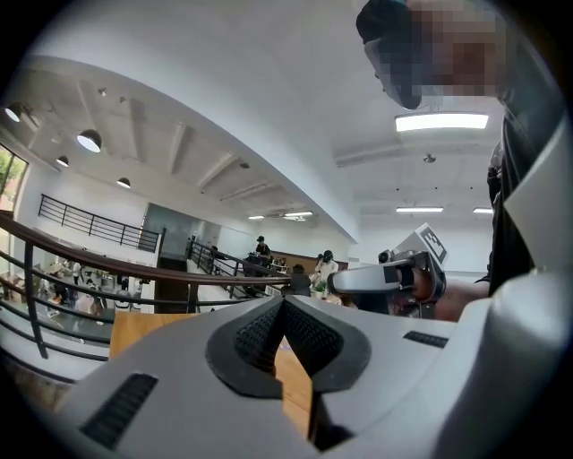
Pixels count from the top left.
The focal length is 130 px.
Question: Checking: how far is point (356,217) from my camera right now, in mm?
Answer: 3915 millimeters

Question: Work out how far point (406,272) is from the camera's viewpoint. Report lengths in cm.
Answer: 10.8 centimeters

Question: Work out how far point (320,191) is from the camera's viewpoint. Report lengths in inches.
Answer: 80.2 inches

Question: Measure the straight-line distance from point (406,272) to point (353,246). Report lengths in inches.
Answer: 192.8 inches

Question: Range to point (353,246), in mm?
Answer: 4397 millimeters

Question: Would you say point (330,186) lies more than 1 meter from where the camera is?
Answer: Yes

